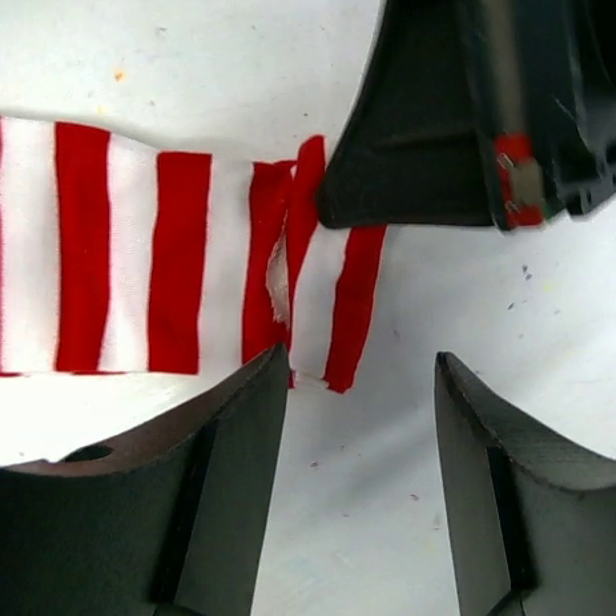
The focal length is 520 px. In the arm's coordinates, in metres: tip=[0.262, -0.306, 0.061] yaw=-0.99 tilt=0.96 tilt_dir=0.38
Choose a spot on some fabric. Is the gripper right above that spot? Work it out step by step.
Fabric: at (115, 256)
Going straight down, the gripper lands at: (332, 353)
Gap right in the image ≈ -0.075 m
Gap up in the image ≈ 0.033 m
Image right, in the arm's axes = (cos(yaw), sin(yaw)) = (cos(-0.99), sin(-0.99)) = (0.549, -0.836)
Image up, in the arm's axes = (-sin(yaw), cos(yaw)) = (0.836, 0.549)
Move = gap right · image right + gap up · image up = -0.075 · (0.549, -0.836) + 0.033 · (0.836, 0.549) = (-0.014, 0.081) m
Target = tip + move = (0.262, -0.306) + (-0.014, 0.081) = (0.248, -0.225) m
Distance to move = √((-0.014)² + 0.081²) = 0.082 m
Lined up (within 0.02 m)? 0.082 ≥ 0.02, so no
